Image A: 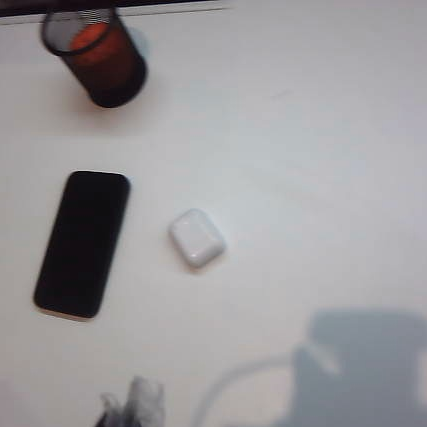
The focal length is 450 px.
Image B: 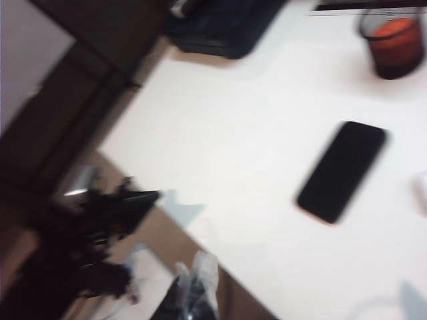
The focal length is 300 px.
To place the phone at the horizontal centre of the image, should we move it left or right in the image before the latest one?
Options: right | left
right
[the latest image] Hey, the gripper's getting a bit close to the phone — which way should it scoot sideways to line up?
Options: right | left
right
